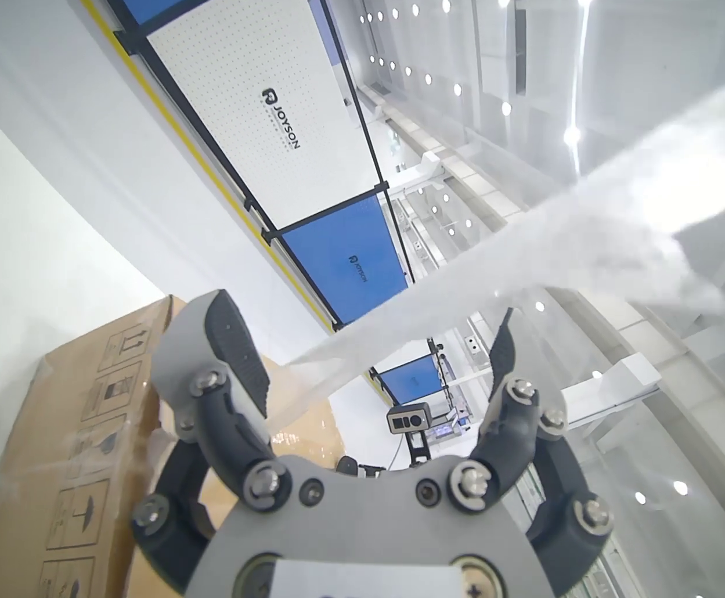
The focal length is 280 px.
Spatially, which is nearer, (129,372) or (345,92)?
(129,372)

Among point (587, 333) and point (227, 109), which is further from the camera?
point (587, 333)

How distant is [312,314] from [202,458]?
103.60 inches

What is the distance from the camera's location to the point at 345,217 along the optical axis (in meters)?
2.333

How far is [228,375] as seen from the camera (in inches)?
3.22

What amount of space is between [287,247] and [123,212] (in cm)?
134.9

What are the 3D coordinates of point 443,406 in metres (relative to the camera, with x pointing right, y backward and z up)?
(1.355, -4.609, -1.808)

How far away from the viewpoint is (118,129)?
1239 millimetres

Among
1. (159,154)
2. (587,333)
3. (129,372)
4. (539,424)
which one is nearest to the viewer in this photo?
(539,424)

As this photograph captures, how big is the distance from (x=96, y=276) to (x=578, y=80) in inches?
219.45

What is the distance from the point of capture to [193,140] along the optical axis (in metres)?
1.780

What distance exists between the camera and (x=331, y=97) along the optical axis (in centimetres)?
176.8

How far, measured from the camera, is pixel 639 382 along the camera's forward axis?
3.591 metres

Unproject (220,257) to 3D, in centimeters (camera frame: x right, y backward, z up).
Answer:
(-84.4, -164.0, 24.7)

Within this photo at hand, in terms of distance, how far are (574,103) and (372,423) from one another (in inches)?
209.94

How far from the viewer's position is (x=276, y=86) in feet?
5.520

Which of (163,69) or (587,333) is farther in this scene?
(587,333)

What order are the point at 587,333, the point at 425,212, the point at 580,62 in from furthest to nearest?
the point at 425,212 > the point at 587,333 > the point at 580,62

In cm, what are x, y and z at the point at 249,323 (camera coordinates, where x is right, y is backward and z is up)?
(-68.3, -167.8, -14.9)

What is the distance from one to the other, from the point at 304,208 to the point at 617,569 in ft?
23.810

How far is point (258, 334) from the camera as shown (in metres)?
1.716

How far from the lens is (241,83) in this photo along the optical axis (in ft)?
5.402

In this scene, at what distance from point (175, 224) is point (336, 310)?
182.0cm
